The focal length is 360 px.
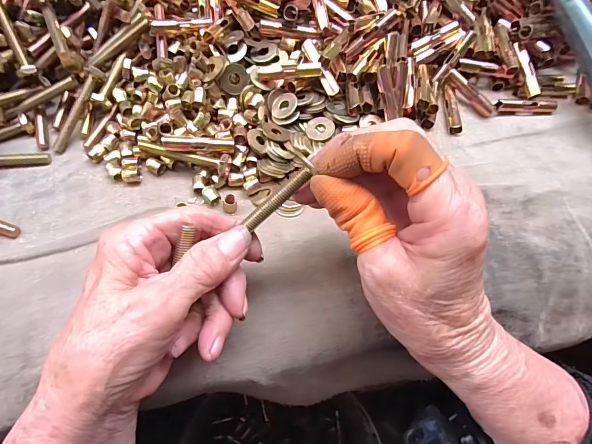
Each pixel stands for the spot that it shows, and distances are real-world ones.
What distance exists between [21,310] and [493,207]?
1.030ft

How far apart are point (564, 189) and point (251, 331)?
0.804 ft

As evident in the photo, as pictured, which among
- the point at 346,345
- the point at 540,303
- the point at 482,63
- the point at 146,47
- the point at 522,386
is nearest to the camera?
the point at 522,386

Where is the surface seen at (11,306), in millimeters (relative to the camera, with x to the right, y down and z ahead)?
(-168, 50, 208)

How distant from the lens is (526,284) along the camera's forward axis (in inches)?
9.80

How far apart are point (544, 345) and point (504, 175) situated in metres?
0.124

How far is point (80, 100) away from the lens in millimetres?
254

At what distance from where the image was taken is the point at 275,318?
0.714ft

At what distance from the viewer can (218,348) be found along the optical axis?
17.6 centimetres

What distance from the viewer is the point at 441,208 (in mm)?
140

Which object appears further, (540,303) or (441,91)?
(441,91)

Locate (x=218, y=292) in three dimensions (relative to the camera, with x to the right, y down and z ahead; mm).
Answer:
(-40, 36, 185)

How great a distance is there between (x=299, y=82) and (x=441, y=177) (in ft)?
0.585

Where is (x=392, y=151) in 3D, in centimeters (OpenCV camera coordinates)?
(3.7, -2.8, 14.4)

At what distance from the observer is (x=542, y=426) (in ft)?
0.557

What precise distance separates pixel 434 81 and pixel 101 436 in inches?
13.09

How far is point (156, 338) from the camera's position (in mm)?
147

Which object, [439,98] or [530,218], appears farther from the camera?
[439,98]

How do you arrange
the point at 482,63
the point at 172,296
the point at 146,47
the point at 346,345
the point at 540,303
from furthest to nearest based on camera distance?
the point at 482,63 > the point at 146,47 > the point at 540,303 > the point at 346,345 > the point at 172,296

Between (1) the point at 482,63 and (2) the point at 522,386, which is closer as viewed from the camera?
(2) the point at 522,386

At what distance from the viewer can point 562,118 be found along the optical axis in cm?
30.6

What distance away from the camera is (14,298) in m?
0.210

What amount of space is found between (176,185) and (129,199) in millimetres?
33
